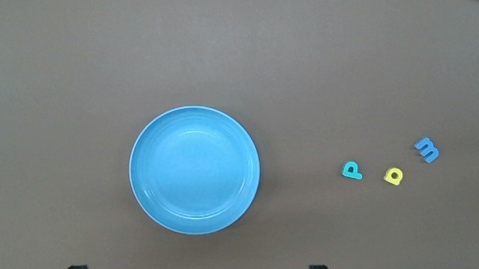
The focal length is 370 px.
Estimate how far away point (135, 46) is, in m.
0.572
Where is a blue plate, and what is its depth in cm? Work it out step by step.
Location: (193, 169)
Endpoints: (129, 170), (259, 170)
Size in the image = 259 - 129 = 130 px
Actual size ~ 19.7 cm
Distance = focal length * actual size / size in the image = 370 * 19.7 / 130 = 56.1 cm
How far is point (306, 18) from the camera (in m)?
0.565
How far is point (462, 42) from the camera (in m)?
0.566
